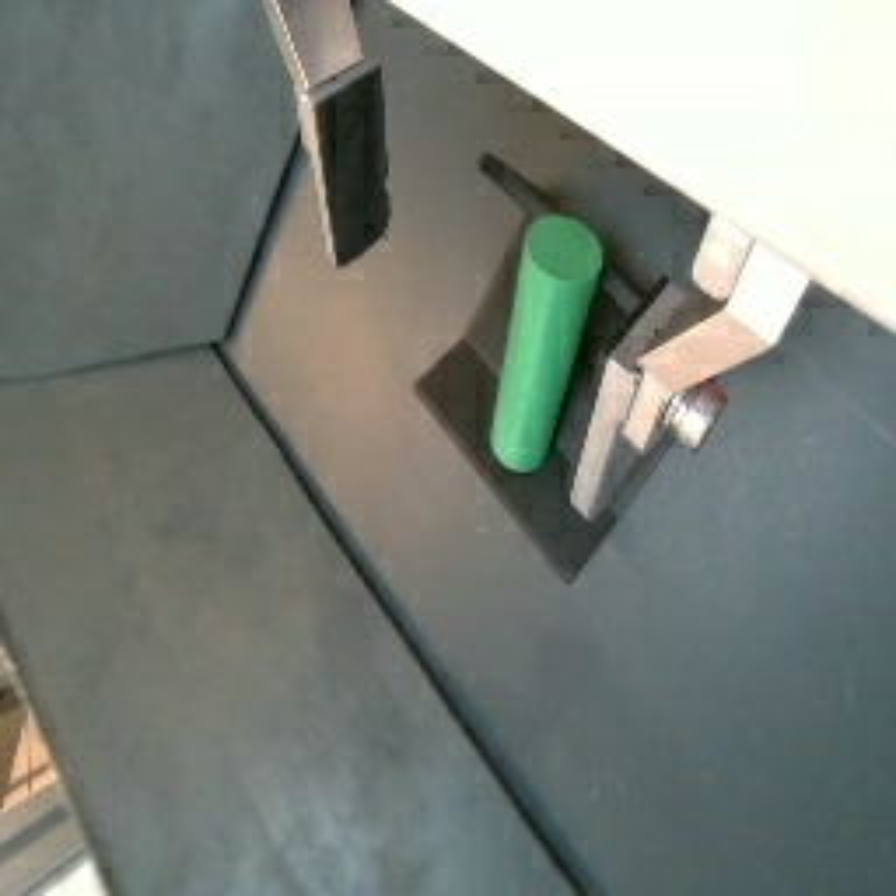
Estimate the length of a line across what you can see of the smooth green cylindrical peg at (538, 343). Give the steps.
Physical size ≈ 2.9 cm
Opposite edges: (510, 339), (576, 350)
Size in pixels = √((576 − 510)² + (350 − 339)²) = 67 px
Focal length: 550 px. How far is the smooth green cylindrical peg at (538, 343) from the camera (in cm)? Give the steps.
Distance = focal length × physical size / size in pixels = 550 × 2.9 / 67 = 23.8 cm
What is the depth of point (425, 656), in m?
0.38
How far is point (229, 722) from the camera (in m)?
0.35
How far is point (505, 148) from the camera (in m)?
0.31
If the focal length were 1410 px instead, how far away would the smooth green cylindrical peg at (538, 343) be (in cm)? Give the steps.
Distance = focal length × physical size / size in pixels = 1410 × 2.9 / 67 = 61.0 cm
